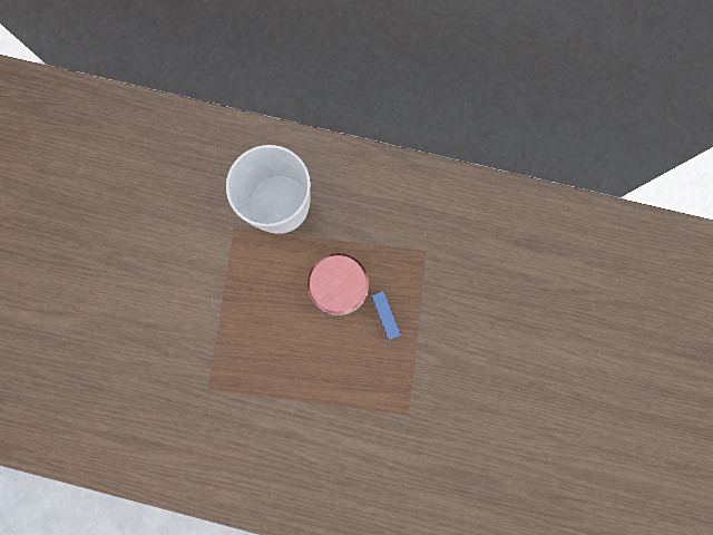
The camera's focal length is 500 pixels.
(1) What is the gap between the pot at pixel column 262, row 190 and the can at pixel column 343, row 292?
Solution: 5.8 cm
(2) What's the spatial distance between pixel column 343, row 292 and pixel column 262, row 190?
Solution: 19.8 cm
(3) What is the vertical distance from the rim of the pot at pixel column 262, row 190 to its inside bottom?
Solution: 8.6 cm
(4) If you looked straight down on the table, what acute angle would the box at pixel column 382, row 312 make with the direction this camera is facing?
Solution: 19 deg
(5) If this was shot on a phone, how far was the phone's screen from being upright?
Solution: 82 deg
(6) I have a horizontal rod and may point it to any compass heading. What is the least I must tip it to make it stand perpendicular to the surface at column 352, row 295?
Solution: 90 deg
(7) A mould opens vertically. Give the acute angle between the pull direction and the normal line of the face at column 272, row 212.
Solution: 0 deg
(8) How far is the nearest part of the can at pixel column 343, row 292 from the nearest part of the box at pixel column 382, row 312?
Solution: 0.7 cm
